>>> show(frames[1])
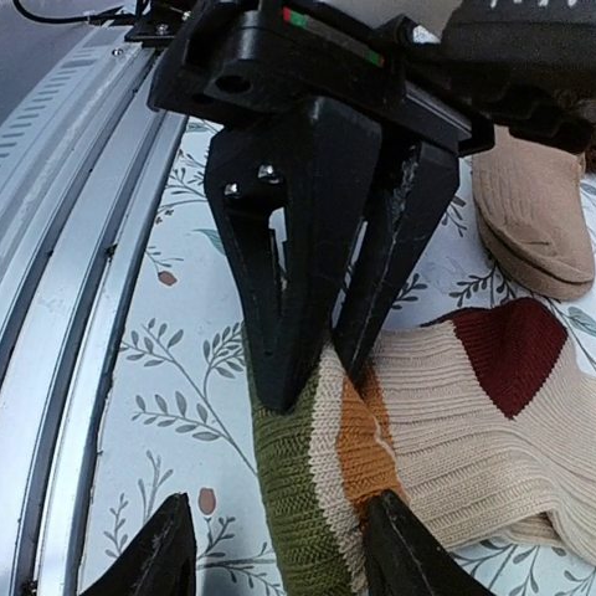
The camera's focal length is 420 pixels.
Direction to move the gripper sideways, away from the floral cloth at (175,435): right.
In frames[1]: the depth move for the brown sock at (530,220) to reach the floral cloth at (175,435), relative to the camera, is closer
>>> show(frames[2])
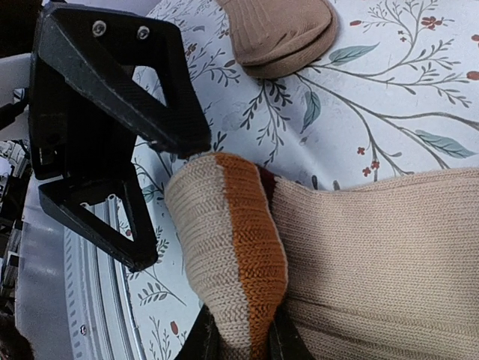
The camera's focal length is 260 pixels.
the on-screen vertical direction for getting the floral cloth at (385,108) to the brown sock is up
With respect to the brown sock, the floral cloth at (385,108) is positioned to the right in the frame.
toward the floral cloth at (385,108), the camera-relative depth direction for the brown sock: closer
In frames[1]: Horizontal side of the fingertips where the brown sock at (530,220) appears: right
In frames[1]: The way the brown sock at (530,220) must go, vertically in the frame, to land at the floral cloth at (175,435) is down.
